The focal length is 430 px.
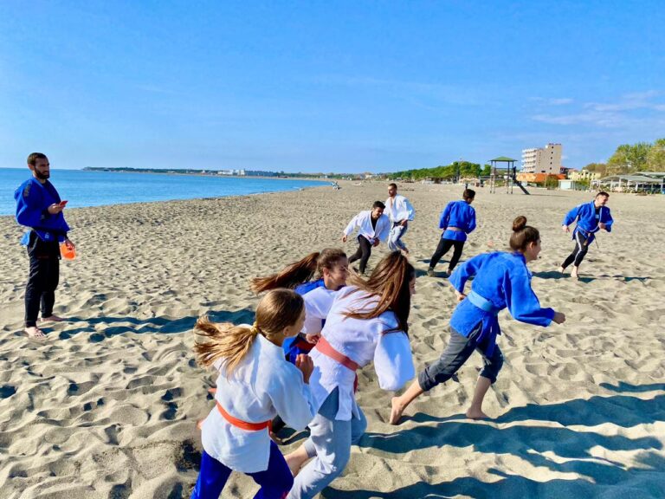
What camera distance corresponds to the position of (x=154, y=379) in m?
4.03

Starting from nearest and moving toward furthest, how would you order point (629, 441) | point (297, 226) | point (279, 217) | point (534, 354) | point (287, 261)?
point (629, 441) < point (534, 354) < point (287, 261) < point (297, 226) < point (279, 217)

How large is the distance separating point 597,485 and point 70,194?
181ft

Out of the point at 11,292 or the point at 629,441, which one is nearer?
the point at 629,441

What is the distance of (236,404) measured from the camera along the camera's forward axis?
194cm

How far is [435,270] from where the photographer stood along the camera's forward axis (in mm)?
8859

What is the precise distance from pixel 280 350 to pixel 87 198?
148 feet

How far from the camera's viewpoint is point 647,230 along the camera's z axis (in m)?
16.2

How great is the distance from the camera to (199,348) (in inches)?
80.9

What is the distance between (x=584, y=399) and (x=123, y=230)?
1372cm

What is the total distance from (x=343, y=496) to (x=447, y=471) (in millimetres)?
763

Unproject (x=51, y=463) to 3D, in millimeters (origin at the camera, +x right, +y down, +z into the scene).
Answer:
(-1845, 1402, 2830)

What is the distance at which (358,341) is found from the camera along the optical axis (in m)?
2.31

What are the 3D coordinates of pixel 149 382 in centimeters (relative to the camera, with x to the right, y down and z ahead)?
(-169, 123, 399)

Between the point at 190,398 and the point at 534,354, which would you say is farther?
the point at 534,354

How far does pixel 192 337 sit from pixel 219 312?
899mm

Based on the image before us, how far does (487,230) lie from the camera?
15.8 meters

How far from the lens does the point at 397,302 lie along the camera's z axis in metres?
2.34

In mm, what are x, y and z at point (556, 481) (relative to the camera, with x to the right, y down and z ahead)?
(1483, 1535, 2855)

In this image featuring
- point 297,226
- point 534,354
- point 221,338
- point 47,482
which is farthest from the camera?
point 297,226

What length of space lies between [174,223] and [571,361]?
14517mm

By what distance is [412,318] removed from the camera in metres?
5.89

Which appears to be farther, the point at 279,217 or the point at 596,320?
the point at 279,217
